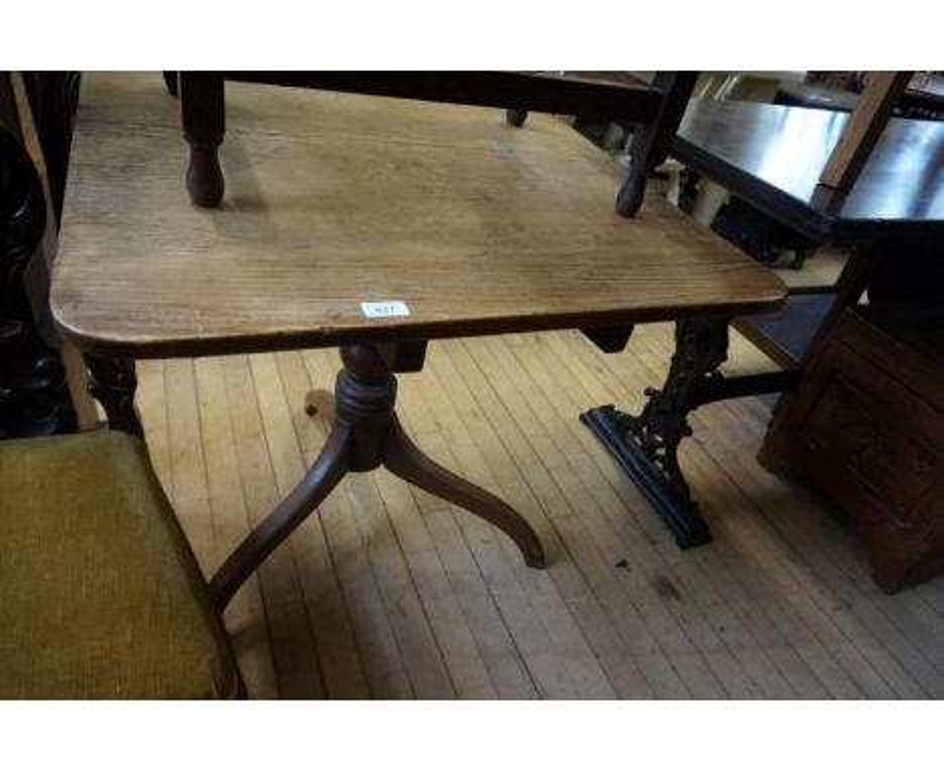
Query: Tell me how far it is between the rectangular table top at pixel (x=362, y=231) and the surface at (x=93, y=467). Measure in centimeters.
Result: 44.9 cm
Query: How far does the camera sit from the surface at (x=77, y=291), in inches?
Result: 32.6 in
